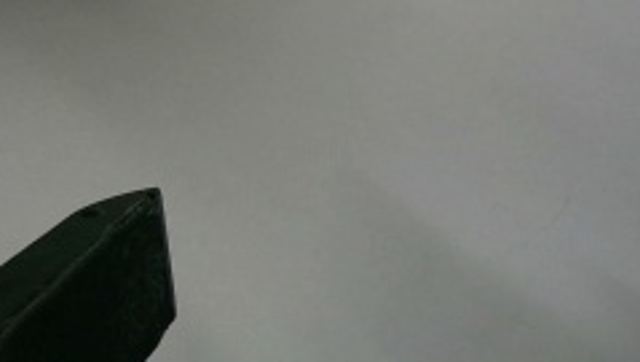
In the real scene, the point at (228, 63) and the point at (344, 215) are separated by 77 mm, point to point.
In this image, the depth of the point at (186, 307) is roughly 152 mm.
From the lens, the point at (95, 36) is about 231 mm away.
In camera coordinates, the point at (228, 63) has a depth of 199 mm.
